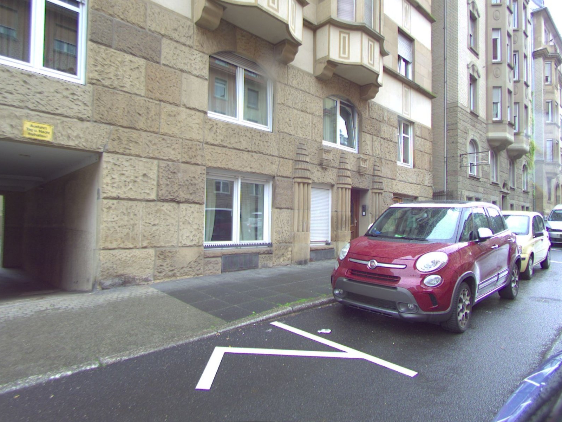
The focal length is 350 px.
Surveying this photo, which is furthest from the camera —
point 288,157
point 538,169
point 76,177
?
point 538,169

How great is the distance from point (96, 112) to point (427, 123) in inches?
517

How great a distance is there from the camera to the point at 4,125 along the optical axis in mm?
4751

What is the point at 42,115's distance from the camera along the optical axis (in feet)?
16.7

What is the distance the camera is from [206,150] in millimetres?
7204

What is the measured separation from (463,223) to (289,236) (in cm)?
464

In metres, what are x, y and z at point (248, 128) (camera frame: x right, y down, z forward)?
(-0.75, -1.82, 8.01)

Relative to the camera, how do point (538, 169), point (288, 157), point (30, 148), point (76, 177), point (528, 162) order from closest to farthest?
point (30, 148), point (76, 177), point (288, 157), point (528, 162), point (538, 169)

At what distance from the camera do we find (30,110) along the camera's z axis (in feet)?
16.3

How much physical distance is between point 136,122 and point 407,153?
11.4 metres

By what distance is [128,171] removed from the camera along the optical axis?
6.02 meters

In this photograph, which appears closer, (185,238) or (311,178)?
(185,238)

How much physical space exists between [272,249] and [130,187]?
373 cm

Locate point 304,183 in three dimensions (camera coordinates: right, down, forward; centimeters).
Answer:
(58, -68, 914)

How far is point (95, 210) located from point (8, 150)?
1.86 metres

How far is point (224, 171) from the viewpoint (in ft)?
25.4

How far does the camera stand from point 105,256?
18.9ft

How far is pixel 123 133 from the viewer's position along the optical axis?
19.6ft

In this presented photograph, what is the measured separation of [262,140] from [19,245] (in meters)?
10.4

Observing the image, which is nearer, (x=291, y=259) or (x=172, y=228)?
(x=172, y=228)

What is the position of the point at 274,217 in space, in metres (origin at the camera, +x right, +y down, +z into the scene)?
(-0.17, 0.16, 8.65)

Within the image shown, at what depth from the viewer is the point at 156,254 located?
6.40m

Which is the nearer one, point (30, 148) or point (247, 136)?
point (30, 148)
